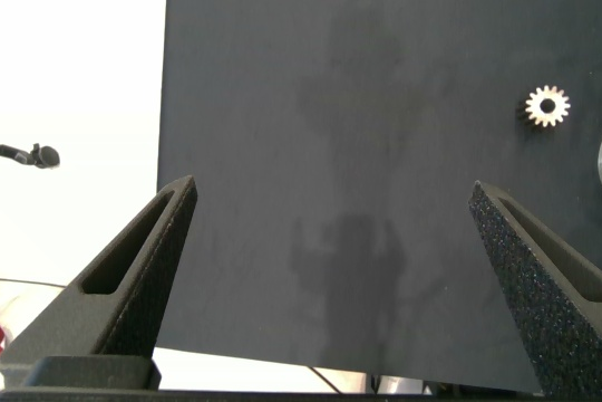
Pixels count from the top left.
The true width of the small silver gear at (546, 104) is 4.2 cm.
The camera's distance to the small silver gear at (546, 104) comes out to 37.6 cm.
